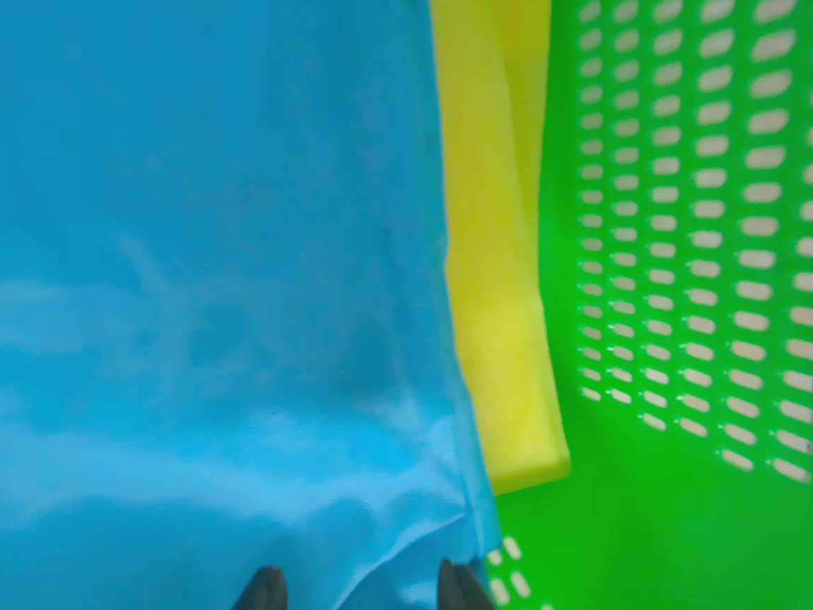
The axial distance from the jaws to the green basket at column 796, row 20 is 5 cm.
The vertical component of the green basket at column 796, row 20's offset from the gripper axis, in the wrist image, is 9 cm up.
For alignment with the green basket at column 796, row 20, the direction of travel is right.
